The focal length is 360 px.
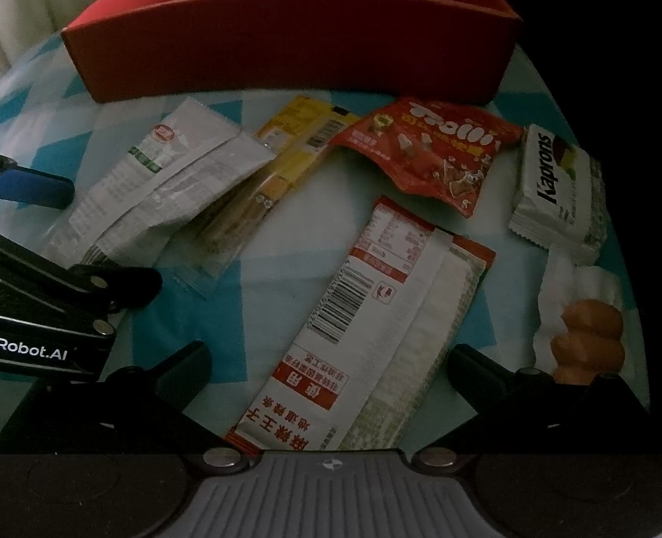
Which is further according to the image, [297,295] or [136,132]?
[136,132]

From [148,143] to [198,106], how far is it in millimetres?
35

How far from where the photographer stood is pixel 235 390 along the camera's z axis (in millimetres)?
141

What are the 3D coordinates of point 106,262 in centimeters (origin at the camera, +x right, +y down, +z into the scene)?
(-9.4, -0.2, 13.3)

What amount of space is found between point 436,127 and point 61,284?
185 millimetres

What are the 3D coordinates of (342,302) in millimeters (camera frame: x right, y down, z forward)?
(5, 14, 147)

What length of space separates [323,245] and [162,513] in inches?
5.40

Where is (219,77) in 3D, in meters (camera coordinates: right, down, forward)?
(-0.070, -0.120, 0.199)

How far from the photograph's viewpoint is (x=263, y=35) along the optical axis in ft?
0.56

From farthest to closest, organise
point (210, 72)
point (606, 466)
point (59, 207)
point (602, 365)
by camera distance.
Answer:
1. point (210, 72)
2. point (59, 207)
3. point (602, 365)
4. point (606, 466)

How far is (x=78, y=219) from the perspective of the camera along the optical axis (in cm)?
14.3

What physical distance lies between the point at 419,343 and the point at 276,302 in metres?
0.06

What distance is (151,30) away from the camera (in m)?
0.16

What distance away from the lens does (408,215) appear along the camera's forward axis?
0.542ft

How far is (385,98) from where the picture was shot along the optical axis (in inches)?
8.19

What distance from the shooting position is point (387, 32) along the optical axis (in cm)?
16.7

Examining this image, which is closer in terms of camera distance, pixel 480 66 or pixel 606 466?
pixel 606 466

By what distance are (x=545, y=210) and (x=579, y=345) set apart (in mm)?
68

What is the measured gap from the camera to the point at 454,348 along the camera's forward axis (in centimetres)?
13.5

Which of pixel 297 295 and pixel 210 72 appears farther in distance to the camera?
pixel 210 72

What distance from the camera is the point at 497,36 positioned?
15.7cm

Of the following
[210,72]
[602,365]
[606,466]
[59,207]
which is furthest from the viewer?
[210,72]

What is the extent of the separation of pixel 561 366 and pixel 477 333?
44 millimetres
